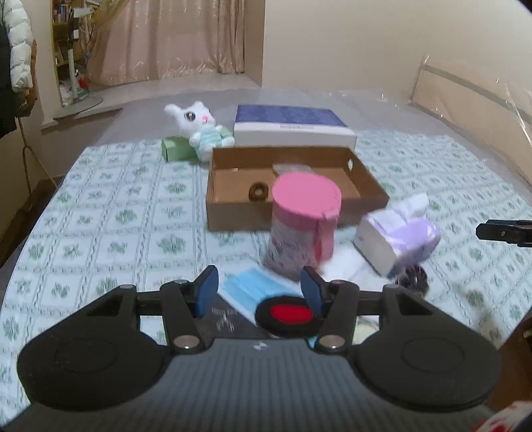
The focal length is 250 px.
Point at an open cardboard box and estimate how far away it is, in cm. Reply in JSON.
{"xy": [232, 212], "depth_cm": 40.1}
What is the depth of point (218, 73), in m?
1.83
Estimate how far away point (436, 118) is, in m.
1.25
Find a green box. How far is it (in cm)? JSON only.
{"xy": [177, 150], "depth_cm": 60.9}
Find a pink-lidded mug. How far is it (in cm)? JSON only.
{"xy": [304, 225], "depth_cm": 29.1}
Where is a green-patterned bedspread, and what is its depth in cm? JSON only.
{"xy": [116, 233], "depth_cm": 40.4}
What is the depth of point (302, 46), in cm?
123.1
